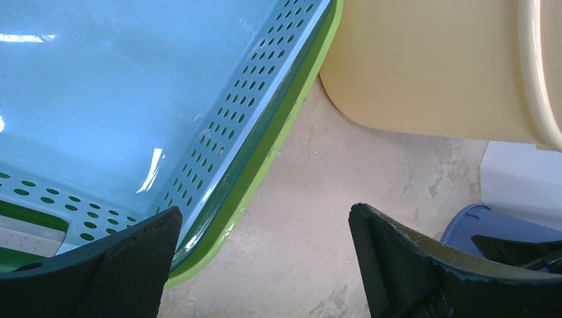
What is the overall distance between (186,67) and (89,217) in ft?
0.48

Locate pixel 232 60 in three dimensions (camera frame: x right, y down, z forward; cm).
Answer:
(-5.1, -9.7, 27.2)

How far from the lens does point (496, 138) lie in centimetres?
24.1

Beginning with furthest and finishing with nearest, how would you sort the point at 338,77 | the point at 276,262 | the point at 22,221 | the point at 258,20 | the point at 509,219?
the point at 509,219 → the point at 276,262 → the point at 338,77 → the point at 258,20 → the point at 22,221

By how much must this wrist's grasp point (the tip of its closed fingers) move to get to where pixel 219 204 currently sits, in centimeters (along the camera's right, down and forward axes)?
(-4.3, 0.8, 7.1)

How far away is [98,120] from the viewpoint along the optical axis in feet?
0.76

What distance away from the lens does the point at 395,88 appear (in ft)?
0.88

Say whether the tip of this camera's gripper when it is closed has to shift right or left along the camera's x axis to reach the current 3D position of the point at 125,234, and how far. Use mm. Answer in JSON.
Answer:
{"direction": "left", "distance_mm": 48}

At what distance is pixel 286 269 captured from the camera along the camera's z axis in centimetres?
38.6

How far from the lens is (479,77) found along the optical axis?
200mm

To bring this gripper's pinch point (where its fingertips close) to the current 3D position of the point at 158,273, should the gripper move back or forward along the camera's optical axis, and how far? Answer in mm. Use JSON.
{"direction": "back", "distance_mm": 31}

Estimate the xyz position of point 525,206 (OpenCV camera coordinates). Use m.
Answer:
(0.477, 0.089, 0.560)

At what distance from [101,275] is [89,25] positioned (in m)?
0.22

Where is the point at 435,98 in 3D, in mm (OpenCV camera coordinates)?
(128, -54, 242)

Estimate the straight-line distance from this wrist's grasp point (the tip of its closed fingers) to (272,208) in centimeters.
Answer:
21.7

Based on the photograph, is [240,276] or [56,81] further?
[240,276]

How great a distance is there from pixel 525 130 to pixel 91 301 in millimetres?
268

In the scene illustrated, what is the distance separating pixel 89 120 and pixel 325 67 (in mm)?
250

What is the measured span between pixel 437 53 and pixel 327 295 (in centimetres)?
36.1

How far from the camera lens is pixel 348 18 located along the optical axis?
11.10 inches

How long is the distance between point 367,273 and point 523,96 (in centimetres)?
16.4

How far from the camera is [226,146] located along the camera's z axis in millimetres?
213

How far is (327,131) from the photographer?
390 mm

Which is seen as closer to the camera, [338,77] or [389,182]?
[338,77]

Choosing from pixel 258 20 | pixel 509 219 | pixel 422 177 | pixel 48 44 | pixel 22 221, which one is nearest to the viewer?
pixel 22 221

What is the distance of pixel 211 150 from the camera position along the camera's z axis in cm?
23.0

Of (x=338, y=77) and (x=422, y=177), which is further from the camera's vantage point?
(x=422, y=177)
